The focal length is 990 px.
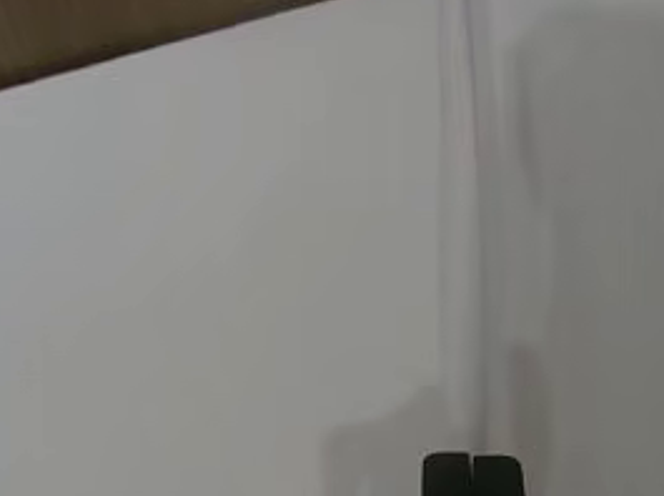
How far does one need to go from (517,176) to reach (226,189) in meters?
0.085

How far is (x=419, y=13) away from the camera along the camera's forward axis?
1.127 ft

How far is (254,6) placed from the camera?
1.142 feet

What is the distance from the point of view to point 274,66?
330 millimetres

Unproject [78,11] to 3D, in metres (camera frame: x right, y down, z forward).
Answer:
(-0.080, -0.076, 0.327)

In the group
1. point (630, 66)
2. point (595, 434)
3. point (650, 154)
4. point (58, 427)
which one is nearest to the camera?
point (595, 434)

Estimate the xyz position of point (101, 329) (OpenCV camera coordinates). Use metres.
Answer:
(-0.059, 0.021, 0.263)

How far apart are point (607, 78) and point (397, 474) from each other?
15.4 cm

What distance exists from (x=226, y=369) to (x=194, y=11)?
0.145 metres

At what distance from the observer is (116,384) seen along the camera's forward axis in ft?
0.823

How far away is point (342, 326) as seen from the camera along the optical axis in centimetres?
25.4

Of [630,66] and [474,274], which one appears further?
[630,66]

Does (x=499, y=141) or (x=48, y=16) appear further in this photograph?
(x=48, y=16)

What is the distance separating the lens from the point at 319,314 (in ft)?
0.846

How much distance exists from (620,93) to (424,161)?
6.8 centimetres

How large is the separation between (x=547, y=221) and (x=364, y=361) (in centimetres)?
6.7

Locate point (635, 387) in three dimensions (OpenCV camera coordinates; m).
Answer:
(0.073, 0.033, 0.231)

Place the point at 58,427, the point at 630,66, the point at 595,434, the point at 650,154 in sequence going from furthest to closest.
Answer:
the point at 630,66 > the point at 650,154 > the point at 58,427 > the point at 595,434

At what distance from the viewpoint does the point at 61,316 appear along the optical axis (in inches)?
10.52

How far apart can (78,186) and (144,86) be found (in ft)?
0.155

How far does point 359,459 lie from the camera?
228mm

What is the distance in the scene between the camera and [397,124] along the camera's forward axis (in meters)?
0.305

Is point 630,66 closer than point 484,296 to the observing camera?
No
